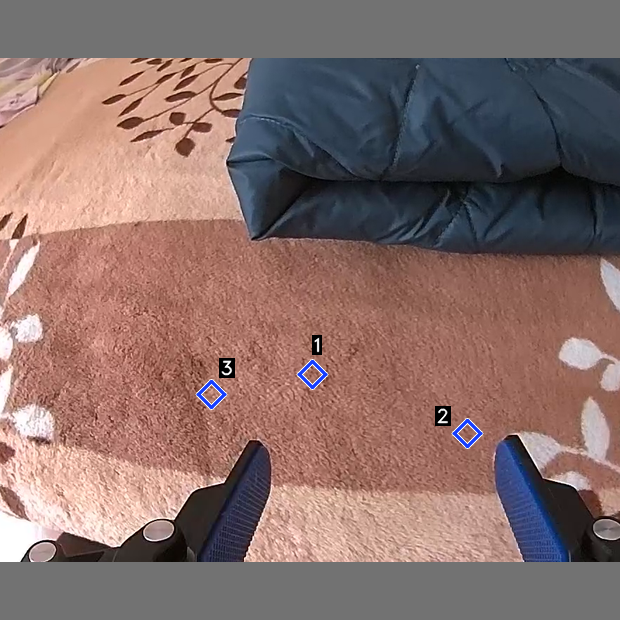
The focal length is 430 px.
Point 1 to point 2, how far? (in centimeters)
6.9 centimetres.

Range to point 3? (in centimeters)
18.3 centimetres.

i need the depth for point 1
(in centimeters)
18.0 centimetres.

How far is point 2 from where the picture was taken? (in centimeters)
15.9 centimetres.

